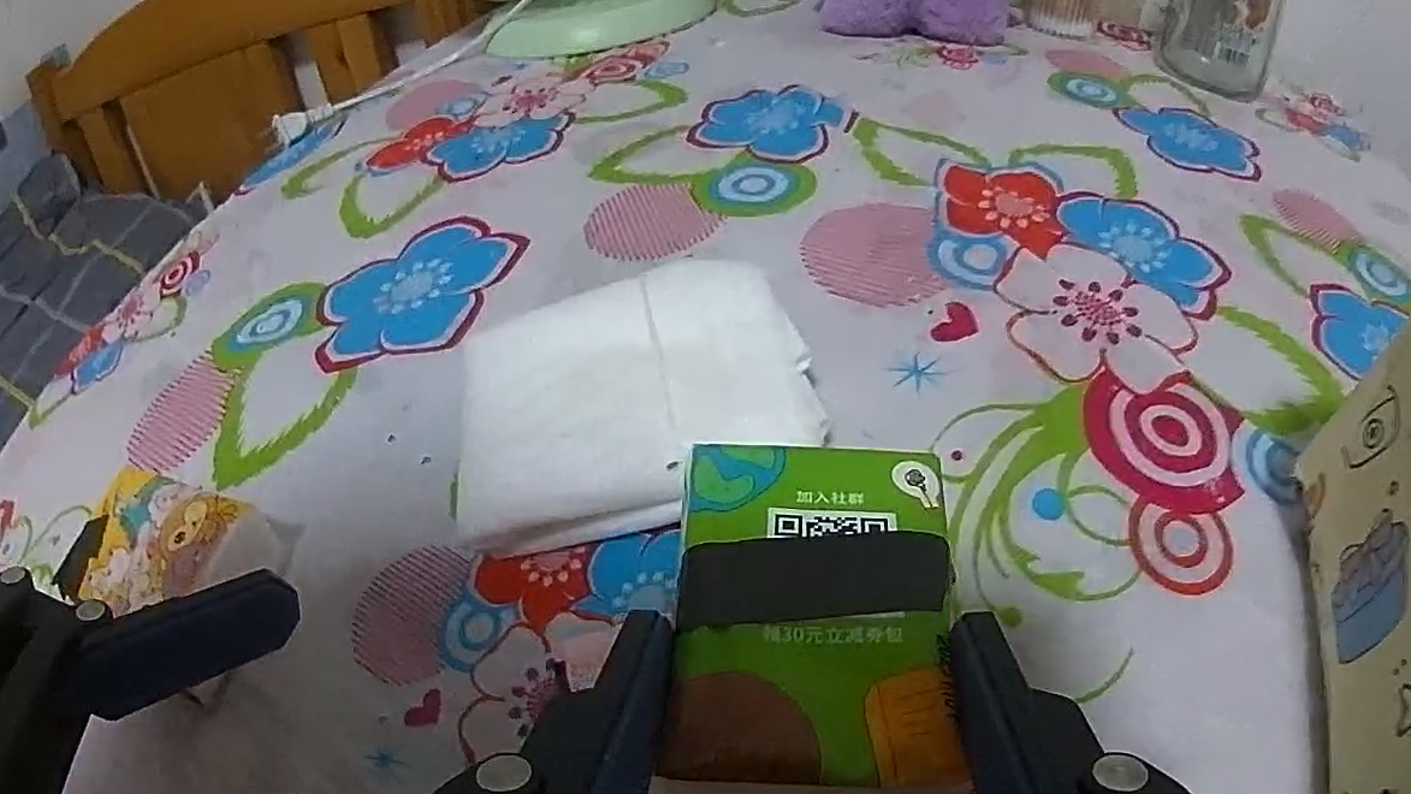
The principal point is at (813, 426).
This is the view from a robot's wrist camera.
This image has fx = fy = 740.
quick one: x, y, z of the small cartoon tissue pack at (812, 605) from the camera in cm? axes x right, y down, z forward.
[0.0, 2.7, 12.1]

